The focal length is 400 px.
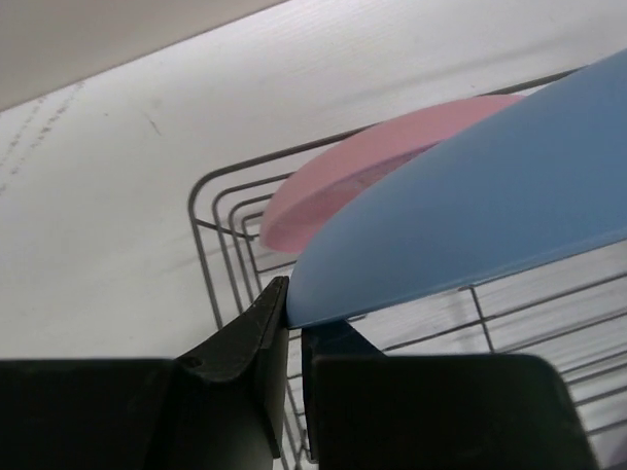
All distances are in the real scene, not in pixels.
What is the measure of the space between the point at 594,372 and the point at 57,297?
48.1cm

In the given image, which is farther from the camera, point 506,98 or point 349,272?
point 506,98

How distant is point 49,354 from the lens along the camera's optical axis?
1.118 feet

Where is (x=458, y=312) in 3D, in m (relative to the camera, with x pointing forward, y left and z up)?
(0.357, -0.129, -0.069)

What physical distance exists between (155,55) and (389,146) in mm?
297

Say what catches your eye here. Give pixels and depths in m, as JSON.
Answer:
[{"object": "plate", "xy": [492, 213], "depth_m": 0.062}]

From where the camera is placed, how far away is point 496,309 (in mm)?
358

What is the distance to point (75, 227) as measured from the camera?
0.352m

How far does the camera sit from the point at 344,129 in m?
0.370

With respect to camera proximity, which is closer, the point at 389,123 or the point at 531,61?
the point at 389,123

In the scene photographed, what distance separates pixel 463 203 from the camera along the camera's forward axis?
0.215 ft

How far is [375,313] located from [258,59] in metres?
0.255

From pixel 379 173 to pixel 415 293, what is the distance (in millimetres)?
113

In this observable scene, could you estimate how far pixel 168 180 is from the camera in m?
0.359

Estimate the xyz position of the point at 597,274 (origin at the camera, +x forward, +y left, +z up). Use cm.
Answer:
(36.5, -26.0, -3.6)

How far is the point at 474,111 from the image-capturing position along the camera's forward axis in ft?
0.575

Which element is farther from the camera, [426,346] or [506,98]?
[426,346]

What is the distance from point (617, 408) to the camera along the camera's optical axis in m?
0.354
